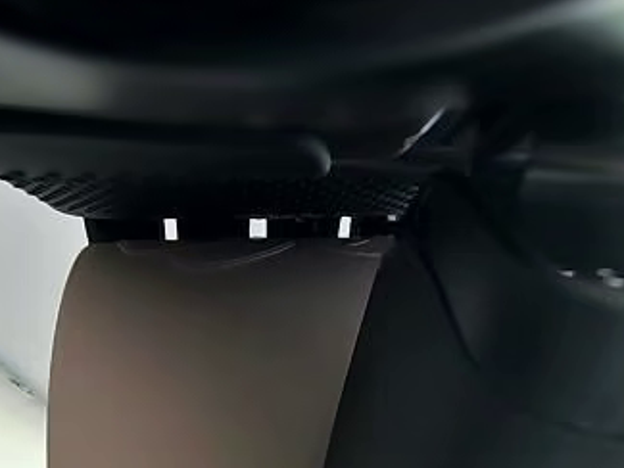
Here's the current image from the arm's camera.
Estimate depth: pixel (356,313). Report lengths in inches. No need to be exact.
4 inches.
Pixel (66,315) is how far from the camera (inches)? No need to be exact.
4 inches.
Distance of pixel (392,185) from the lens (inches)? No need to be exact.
3 inches.
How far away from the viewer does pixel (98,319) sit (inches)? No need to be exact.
3 inches.
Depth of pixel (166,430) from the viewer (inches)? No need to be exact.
3 inches.
